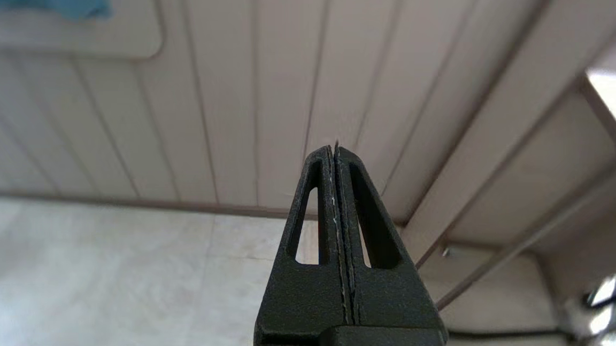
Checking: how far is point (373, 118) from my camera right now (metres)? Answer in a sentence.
The range from the camera to point (373, 118) is 0.753 m.

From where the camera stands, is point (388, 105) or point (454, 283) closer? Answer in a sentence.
Looking at point (388, 105) and point (454, 283), the camera sits closer to point (388, 105).

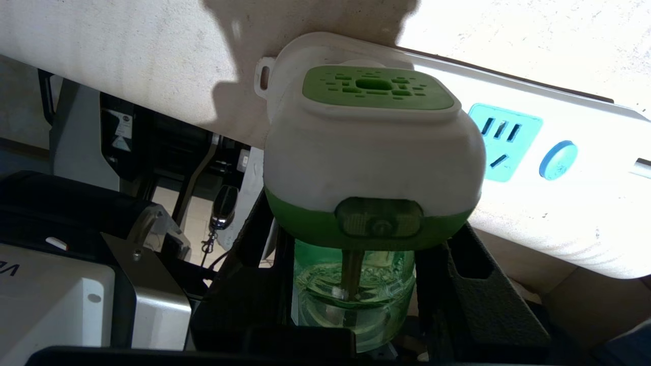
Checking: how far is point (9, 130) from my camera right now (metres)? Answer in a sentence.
The range from the camera to point (9, 130) is 1.044 m.

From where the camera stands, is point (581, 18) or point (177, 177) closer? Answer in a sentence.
Looking at point (581, 18) and point (177, 177), the camera sits closer to point (581, 18).

